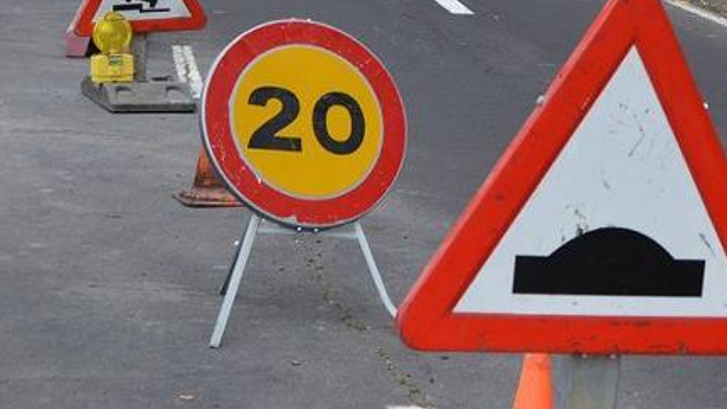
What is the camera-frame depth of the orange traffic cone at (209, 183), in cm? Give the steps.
Opposite edges: (175, 198), (236, 199)
Physical size parallel to the image plane ≈ 27.4 cm
Size in the image = √((236 - 175)² + (199 - 198)²) = 61 px
Focal length ≈ 1990 px
Depth = focal length × physical size / size in the image = 1990 × 27.4 / 61 = 893.9 cm
